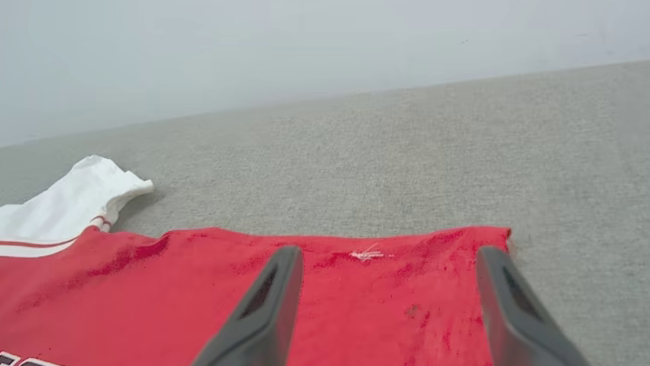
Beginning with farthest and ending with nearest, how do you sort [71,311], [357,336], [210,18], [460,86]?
[210,18], [460,86], [71,311], [357,336]

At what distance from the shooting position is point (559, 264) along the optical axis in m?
0.209

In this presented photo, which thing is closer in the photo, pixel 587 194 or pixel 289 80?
pixel 587 194

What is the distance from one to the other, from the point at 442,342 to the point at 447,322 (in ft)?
0.036

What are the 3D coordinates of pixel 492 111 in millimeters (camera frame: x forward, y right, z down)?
(349, 135, -58)

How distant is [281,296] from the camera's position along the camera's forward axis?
0.292 ft

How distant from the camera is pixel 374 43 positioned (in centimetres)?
58.7

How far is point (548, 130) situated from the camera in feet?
1.001

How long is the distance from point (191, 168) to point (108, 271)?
12.0cm

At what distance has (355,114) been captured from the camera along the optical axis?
1.352 ft

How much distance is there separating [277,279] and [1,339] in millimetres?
280

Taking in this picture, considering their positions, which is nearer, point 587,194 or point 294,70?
point 587,194

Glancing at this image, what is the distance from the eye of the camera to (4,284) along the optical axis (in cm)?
33.0

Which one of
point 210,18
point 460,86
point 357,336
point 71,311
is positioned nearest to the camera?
point 357,336

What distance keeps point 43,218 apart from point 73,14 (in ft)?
1.344

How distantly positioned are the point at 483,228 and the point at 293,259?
16.7 cm

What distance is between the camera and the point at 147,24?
0.654 meters

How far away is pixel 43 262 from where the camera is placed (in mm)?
337

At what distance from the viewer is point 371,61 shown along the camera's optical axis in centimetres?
60.0

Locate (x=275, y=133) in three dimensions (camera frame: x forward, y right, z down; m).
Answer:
(0.418, -0.043, -0.044)

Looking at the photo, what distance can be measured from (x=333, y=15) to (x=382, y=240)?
1.334ft

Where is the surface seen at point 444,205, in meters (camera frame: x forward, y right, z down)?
(0.268, 0.074, 0.013)

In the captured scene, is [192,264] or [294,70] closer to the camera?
[192,264]
